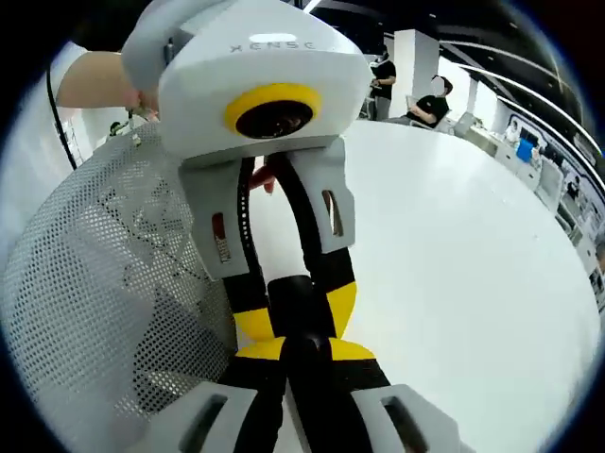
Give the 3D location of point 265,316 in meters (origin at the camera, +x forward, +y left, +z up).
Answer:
(0.112, 0.023, -0.045)

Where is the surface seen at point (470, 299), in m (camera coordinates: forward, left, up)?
(0.148, -0.175, -0.061)

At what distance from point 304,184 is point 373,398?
0.102 metres

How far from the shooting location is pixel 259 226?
8.86 inches

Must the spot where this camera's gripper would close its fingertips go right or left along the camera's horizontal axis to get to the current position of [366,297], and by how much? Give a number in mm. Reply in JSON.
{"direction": "right", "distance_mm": 43}

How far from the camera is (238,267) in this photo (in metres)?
0.104

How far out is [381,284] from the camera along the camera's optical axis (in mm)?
170

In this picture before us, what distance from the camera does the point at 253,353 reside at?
0.272 feet

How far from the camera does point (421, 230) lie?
218 millimetres

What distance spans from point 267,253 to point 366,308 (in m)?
0.108

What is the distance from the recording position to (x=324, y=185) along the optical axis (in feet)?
0.345

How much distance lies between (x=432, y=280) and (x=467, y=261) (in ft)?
0.237

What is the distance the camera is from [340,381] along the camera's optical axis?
6.1cm

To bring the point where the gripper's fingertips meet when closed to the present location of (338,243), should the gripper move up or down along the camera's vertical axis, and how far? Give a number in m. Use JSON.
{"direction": "up", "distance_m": 0.054}

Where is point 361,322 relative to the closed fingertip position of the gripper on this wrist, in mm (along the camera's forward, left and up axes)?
(19, -35, -10)

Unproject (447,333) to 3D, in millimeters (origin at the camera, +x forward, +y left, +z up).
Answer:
(129, -128, -82)

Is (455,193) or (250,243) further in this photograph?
(455,193)

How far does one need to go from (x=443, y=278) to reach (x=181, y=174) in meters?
0.238

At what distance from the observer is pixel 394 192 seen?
0.276 m

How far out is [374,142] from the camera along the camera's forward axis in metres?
0.442

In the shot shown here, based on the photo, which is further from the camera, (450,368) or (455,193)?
(455,193)

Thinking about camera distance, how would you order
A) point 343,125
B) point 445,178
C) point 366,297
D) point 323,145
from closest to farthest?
point 343,125, point 323,145, point 366,297, point 445,178

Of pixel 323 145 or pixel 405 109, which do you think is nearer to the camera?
pixel 323 145

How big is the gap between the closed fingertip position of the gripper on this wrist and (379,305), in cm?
6.1

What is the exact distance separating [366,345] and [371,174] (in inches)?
10.89

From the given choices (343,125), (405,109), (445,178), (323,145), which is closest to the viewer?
(343,125)

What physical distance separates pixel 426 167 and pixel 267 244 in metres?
0.382
